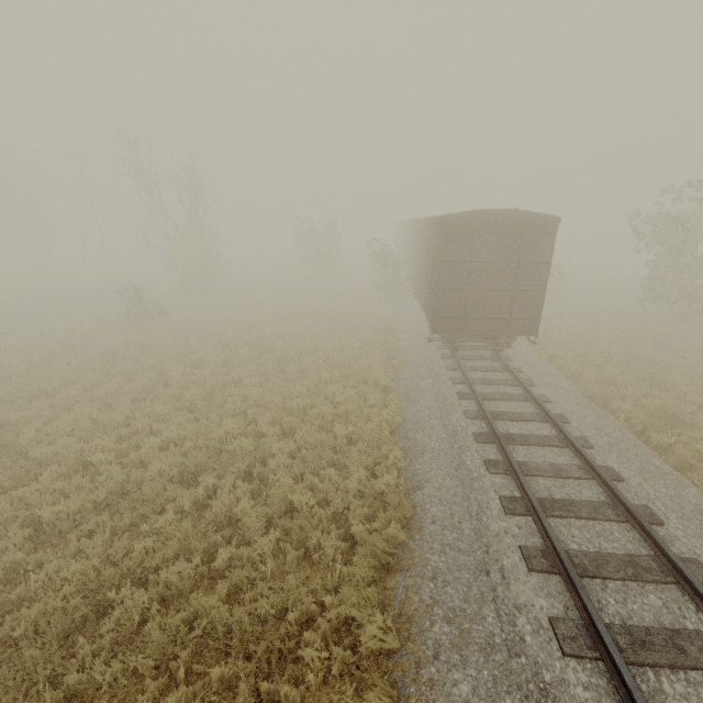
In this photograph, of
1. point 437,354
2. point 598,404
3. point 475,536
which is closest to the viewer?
point 475,536

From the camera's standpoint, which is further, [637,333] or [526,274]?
[637,333]

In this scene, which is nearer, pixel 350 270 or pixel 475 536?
pixel 475 536

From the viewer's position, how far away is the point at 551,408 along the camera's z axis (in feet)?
30.8

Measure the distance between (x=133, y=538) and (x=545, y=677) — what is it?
658 centimetres

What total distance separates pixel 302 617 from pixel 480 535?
2989 mm

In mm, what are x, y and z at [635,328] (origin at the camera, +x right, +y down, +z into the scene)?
(14225, -1128, 17609)

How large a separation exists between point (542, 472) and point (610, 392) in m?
6.05

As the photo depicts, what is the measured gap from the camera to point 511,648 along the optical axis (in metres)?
4.20

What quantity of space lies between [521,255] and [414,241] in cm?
915

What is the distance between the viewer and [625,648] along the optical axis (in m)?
4.04

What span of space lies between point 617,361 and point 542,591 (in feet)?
37.9

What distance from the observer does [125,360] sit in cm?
1299

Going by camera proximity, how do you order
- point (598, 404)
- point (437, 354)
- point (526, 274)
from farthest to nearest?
point (437, 354) → point (526, 274) → point (598, 404)

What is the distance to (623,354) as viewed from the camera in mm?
14242

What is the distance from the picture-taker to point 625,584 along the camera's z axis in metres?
4.81

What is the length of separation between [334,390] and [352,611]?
6716 mm

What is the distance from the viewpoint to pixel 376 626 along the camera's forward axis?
448 centimetres

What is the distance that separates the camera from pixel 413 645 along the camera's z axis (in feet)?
14.4

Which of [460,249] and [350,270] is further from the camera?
[350,270]

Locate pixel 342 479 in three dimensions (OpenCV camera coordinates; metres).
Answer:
(-0.20, 2.68, 7.36)

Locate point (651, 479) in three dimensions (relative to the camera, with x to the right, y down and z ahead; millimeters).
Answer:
(5979, 2547, 6996)
